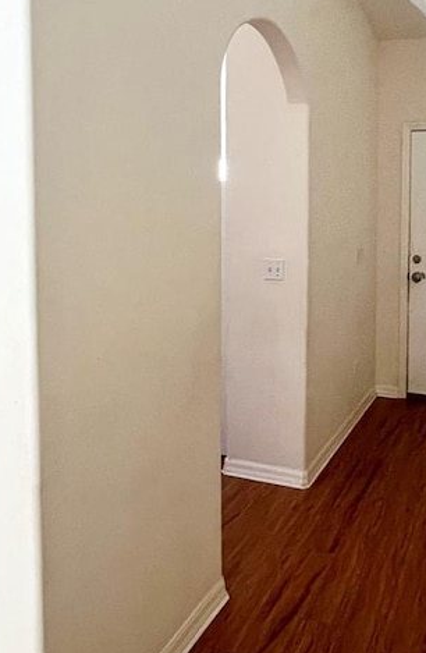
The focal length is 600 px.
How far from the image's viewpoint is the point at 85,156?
1398 millimetres

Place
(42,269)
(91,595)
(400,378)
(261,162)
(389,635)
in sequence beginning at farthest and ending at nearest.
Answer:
(400,378), (261,162), (389,635), (91,595), (42,269)

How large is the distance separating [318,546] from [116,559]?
114cm

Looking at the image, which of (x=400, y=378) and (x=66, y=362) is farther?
(x=400, y=378)

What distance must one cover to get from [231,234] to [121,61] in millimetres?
1615

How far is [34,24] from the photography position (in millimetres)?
1222

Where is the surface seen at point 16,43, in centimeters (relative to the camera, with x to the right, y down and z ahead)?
(-40, -59, 123)

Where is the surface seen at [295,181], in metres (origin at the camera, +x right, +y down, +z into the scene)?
(0.40, -0.70, 2.76)

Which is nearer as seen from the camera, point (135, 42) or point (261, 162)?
point (135, 42)

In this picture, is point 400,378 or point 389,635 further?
point 400,378

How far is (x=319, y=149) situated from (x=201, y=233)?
1.25 meters

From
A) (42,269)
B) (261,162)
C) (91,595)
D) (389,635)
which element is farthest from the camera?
(261,162)

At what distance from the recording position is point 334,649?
199cm

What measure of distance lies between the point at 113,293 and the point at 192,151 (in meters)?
0.54

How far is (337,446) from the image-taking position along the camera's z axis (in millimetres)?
3455

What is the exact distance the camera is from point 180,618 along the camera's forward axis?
2.01 metres

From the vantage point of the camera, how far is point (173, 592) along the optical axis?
196 centimetres

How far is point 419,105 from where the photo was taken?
12.3 feet

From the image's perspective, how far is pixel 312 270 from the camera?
291cm

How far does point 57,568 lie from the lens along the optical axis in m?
1.48

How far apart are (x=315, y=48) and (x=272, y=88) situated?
0.92 ft

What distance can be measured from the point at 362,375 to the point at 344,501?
48.6 inches

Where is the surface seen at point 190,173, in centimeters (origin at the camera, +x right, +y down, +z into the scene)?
(-6, -47, 180)
